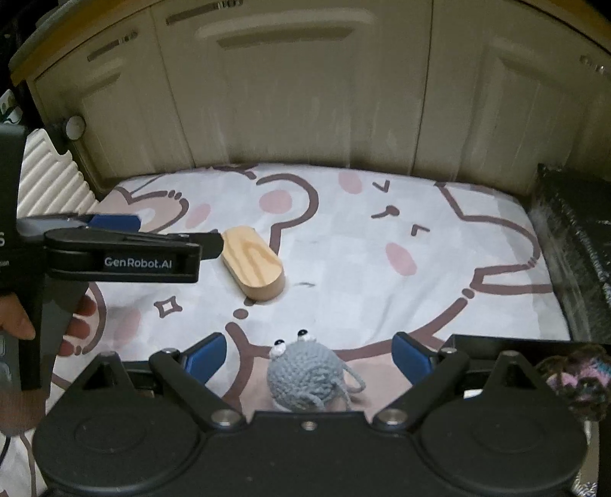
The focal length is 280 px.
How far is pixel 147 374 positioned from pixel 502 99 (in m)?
0.426

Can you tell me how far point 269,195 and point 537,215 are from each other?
38.2cm

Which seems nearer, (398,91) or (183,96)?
(398,91)

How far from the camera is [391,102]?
0.305 m

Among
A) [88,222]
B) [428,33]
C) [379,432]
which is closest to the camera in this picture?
[379,432]

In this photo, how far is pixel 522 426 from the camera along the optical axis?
0.138 ft

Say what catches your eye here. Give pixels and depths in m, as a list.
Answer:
- grey crocheted toy [307,373]: 0.165 m

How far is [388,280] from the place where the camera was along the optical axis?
27.4cm

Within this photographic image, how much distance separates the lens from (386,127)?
0.334 metres

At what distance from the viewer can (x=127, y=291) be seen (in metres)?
0.279

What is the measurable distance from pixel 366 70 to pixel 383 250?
0.218 metres

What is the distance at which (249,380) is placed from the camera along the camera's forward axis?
8.44 inches

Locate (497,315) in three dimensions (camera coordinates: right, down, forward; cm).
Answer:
(18.7, 5.1, 23.8)

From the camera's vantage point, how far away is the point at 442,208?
1.107 ft

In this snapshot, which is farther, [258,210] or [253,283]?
[258,210]

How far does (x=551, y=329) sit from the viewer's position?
220 mm

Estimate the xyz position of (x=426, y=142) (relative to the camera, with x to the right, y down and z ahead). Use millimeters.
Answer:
(157, -166, 339)

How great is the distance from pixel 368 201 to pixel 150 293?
0.923ft
